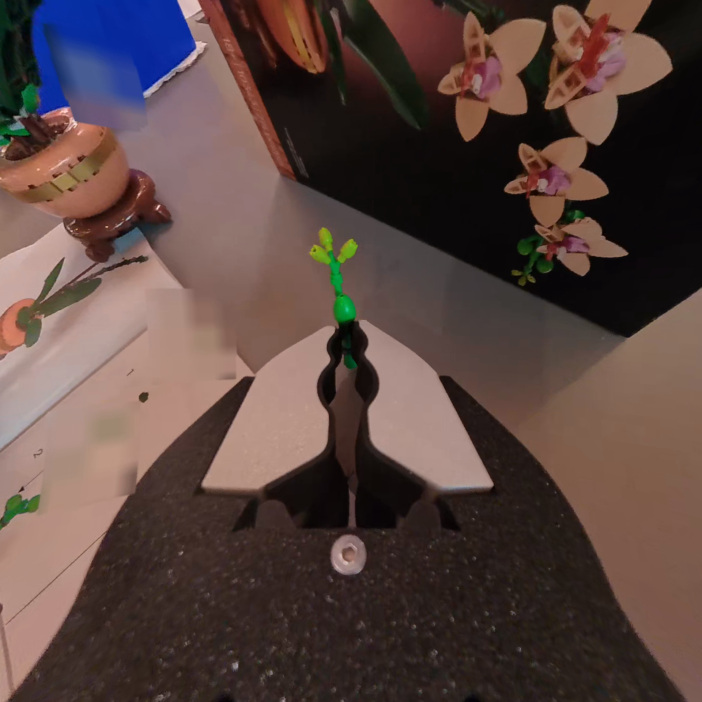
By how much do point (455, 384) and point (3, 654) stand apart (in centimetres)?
24.4

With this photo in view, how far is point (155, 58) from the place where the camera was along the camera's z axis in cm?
36.1

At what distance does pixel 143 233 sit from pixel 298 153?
0.510 ft

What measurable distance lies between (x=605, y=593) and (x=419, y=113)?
0.15 m

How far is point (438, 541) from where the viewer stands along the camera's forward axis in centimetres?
5.1

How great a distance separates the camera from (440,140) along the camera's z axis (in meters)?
0.12

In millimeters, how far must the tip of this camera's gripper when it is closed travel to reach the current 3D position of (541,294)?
100

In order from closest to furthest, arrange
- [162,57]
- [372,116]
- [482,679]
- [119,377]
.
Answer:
[482,679], [372,116], [119,377], [162,57]

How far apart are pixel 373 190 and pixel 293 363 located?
132mm

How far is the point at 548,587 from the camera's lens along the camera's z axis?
4.6 cm

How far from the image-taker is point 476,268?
169mm

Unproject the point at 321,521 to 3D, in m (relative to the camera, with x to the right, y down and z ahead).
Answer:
(-0.014, 0.078, 0.134)

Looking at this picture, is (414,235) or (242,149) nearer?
(414,235)

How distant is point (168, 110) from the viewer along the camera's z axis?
1.120 ft

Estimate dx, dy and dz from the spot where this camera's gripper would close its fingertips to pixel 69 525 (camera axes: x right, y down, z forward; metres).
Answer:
(-0.150, 0.105, 0.016)

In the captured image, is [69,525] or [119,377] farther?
[119,377]

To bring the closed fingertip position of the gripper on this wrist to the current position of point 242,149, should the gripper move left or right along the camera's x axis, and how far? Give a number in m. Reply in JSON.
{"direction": "left", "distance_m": 0.100}

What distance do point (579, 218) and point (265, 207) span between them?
0.21 metres

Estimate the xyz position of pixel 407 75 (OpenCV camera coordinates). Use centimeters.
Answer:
(2.1, -10.3, 11.1)

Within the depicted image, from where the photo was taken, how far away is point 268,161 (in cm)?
25.8

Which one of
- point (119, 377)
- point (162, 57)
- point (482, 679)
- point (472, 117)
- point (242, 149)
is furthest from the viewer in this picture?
point (162, 57)

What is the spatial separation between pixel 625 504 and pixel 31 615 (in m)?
0.27

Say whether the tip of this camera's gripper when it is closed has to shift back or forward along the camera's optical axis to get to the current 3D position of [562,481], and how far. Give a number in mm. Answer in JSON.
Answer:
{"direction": "back", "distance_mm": 22}

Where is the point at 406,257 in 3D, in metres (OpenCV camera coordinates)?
(0.035, -0.058, 0.184)

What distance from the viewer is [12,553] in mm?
159

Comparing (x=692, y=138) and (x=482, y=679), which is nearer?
(x=482, y=679)

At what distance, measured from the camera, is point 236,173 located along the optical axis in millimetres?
261
